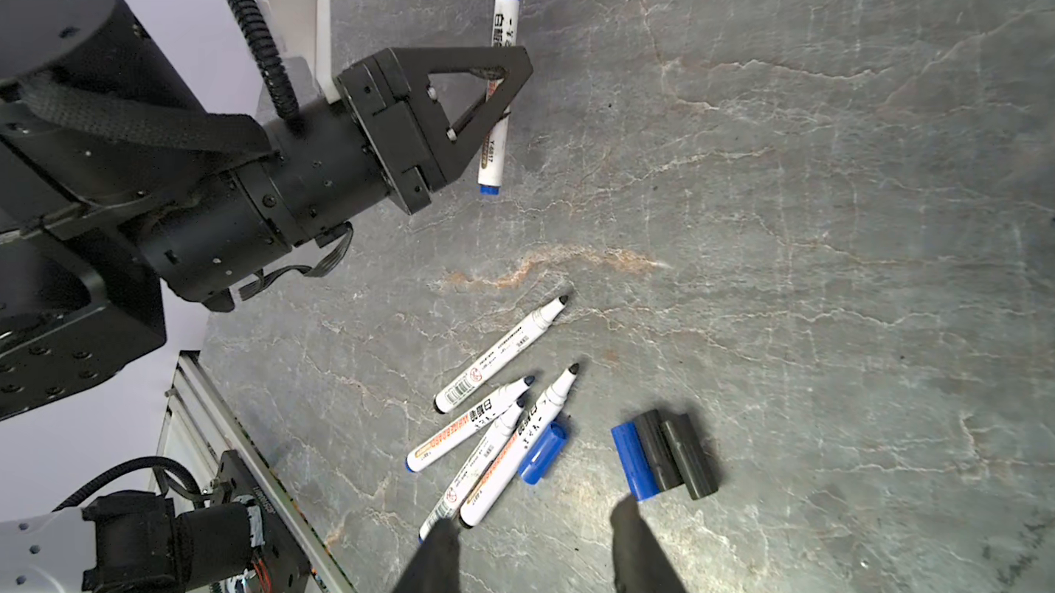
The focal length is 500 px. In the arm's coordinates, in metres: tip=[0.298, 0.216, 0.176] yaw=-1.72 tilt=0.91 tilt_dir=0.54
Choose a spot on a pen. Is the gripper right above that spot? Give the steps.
Pen: at (504, 22)
Where the gripper would land: (763, 440)
Error right in the picture: about -0.101 m
Error up in the picture: about 0.203 m
Picture right, in the arm's axes = (cos(yaw), sin(yaw)) = (cos(-1.72), sin(-1.72)) = (-0.149, -0.989)
Picture up, in the arm's axes = (-sin(yaw), cos(yaw)) = (0.989, -0.149)
Move = error right * picture right + error up * picture up = -0.101 * (-0.149, -0.989) + 0.203 * (0.989, -0.149) = (0.216, 0.070) m
Target = tip + move = (0.298, 0.216) + (0.216, 0.070) = (0.514, 0.286) m
Length of the move = sqrt(0.216^2 + 0.070^2) = 0.227 m
Lined up (within 0.02 m)? 0.227 >= 0.02, so no
